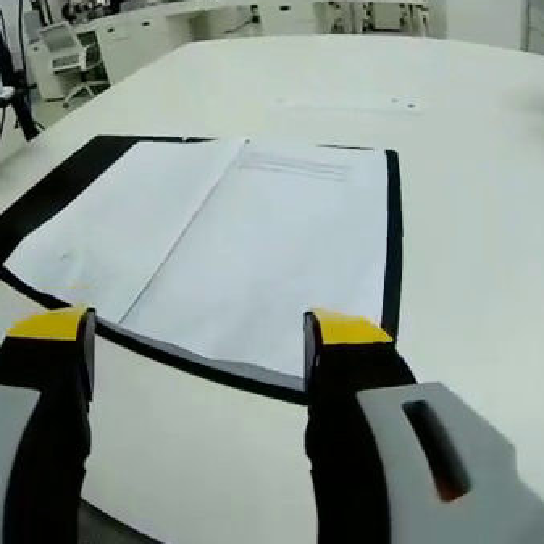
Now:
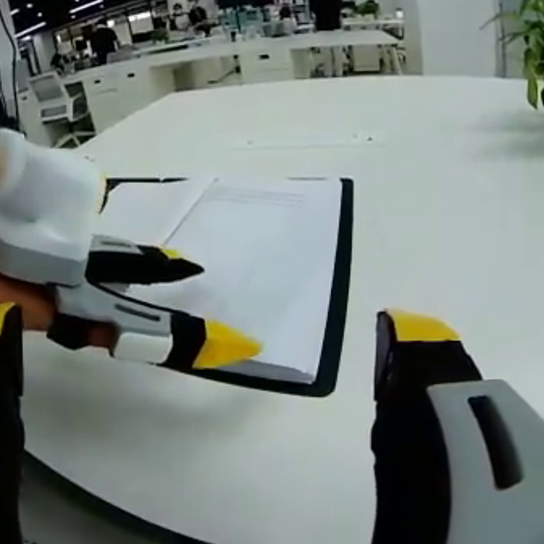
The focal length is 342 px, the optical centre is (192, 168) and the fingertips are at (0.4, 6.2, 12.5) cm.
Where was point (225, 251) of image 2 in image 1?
[265, 229]
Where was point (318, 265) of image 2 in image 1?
[369, 246]
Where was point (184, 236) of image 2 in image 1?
[218, 206]
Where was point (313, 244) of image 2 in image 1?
[362, 222]
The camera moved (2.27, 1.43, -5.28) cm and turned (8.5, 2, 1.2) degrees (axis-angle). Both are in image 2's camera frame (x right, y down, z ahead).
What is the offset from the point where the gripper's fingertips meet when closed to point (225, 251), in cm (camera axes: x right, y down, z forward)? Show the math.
In image 1: (265, 229)
Lens distortion: small
With the camera's turn undone = (265, 229) rotated by (-8.5, -2, -1.2) degrees = (257, 281)
Disparity in x = 257 - 225 = 32 px
Pixels from centre = 257 - 192 = 65 px
Depth = (focal length · move right - pixels from centre · move ahead) / disparity = (342 · 2.27 - 65 · (-5.28)) / 32 = (776.34 - (-343.2)) / 32 = 1119.54 / 32 = 35.0 cm
Right of the camera ≈ 3.5 cm
Down from the camera ≈ 8.7 cm
From the fingertips = (right, down, depth) - fingertips = (3.5, 8.7, 35.0) - (0.4, 6.2, 12.5) = (3.1, 2.5, 22.5) cm
Between the fingers? no
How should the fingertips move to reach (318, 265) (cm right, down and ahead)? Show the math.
In image 1: (369, 246)
Lens distortion: too large to triangulate
Depth ≈ 29.2 cm
Right of the camera ≈ 11.7 cm
Down from the camera ≈ 9.0 cm
From the fingertips = (right, down, depth) - fingertips = (11.7, 9.0, 29.2) - (0.4, 6.2, 12.5) = (11.3, 2.8, 16.7) cm
Between the fingers? no
